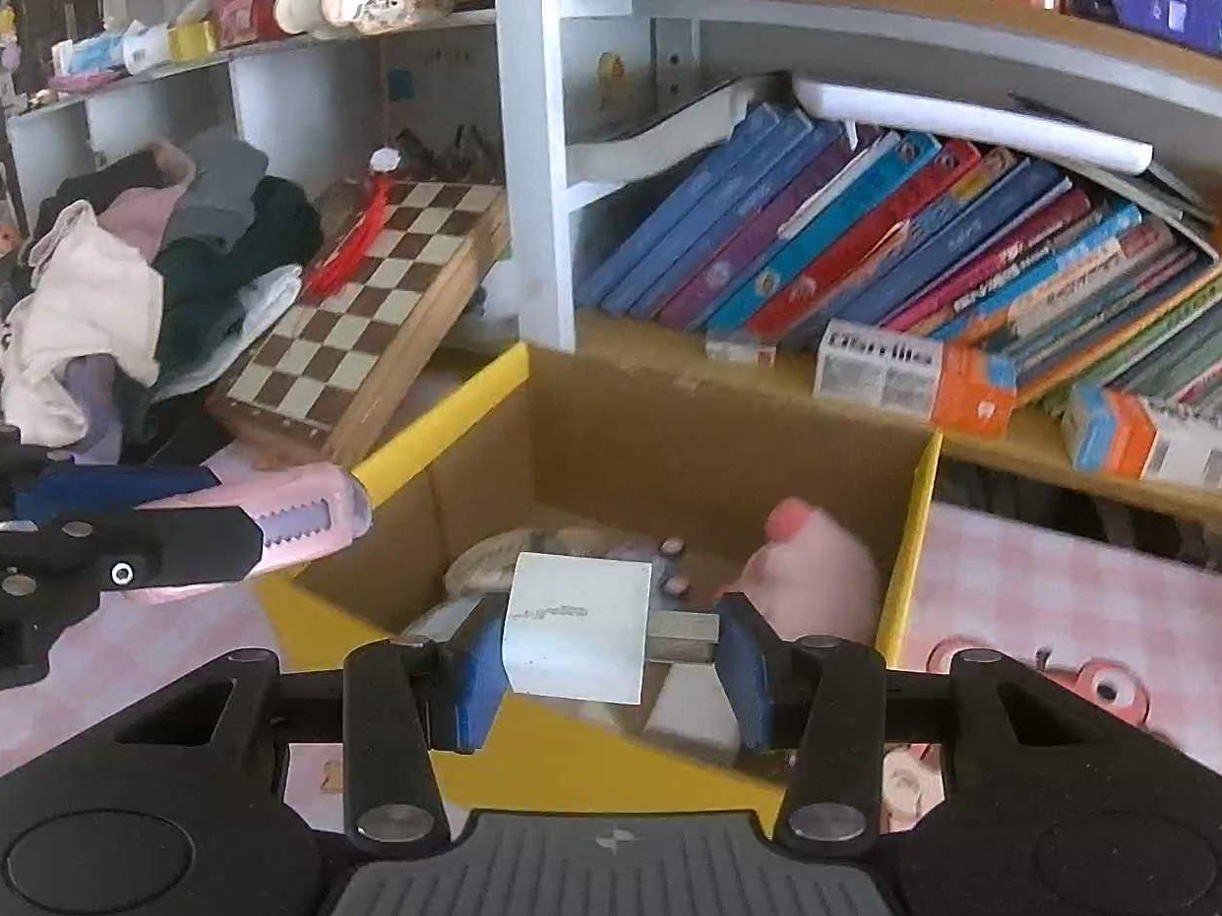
Operator: When pixel columns are numbered from the left, which object has the smaller column index, the white block near (577,612) or the pink plush toy?
Robot: The white block.
Operator: Suppose a leash fixed at the camera lets a toy go as far as the white block near (577,612) at most. Could the toy get to the pink plush toy?
Robot: No.
Operator: A curtain drawn sideways across the camera's view hides the white block near (577,612) sooner than the pink plush toy. Was it drawn from the right or left?
Robot: Left.
